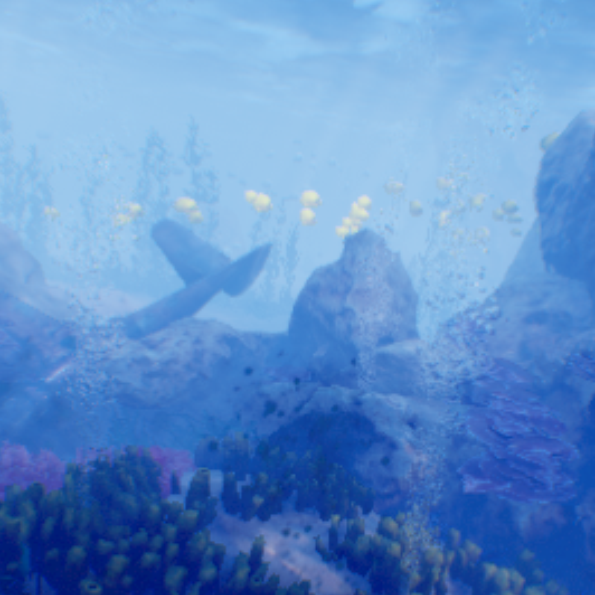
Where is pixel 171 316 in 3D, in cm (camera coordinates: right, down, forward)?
(-304, 59, 1788)

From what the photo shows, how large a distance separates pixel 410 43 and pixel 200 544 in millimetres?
29588

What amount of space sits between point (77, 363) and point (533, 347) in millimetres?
9755

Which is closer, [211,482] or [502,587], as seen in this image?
[502,587]

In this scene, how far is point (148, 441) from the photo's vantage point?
14.4m

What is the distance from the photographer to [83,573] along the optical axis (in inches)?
274

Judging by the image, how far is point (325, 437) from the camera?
11.2 m

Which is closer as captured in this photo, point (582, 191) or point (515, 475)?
point (515, 475)

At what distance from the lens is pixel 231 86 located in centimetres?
5604

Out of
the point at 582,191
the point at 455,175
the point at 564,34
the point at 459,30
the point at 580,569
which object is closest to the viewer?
the point at 580,569

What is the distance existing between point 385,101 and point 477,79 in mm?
13387

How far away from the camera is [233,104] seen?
221ft

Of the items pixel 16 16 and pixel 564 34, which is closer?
pixel 564 34

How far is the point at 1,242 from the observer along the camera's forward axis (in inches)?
753

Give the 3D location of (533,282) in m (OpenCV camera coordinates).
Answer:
(5.44, -0.25, 16.33)

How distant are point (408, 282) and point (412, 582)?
1017 centimetres

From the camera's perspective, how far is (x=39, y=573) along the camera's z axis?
6.51 meters

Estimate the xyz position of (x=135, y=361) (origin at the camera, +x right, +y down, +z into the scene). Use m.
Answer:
(-3.16, 1.35, 14.30)

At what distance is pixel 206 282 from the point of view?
1892cm

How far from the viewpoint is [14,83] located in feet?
272

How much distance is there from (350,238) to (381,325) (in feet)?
7.28

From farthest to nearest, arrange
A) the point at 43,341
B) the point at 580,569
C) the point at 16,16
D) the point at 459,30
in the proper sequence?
the point at 16,16 → the point at 459,30 → the point at 43,341 → the point at 580,569

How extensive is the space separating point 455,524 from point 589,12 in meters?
19.9
